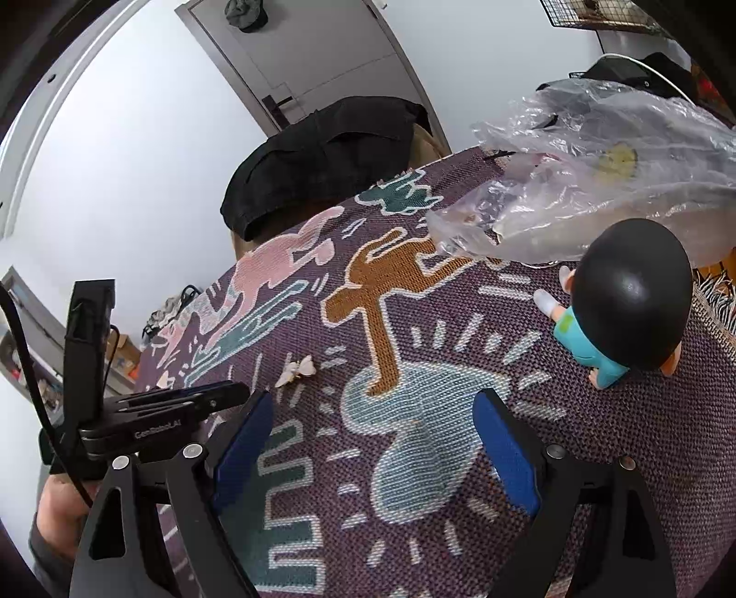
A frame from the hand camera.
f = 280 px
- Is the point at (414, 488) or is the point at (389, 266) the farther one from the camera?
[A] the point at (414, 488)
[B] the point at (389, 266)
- [B]
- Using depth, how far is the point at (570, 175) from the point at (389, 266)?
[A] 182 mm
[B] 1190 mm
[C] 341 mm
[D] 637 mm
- [A]
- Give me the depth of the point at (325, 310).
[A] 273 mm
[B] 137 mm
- [A]
